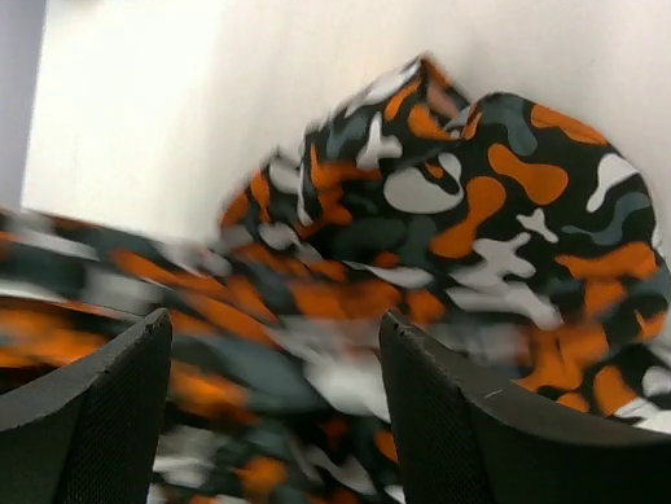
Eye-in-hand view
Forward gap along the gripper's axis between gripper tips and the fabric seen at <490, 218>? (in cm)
14.6 cm
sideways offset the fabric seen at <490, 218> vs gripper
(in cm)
13.8 cm right
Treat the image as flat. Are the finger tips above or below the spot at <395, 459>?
above
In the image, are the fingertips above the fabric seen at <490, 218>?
no
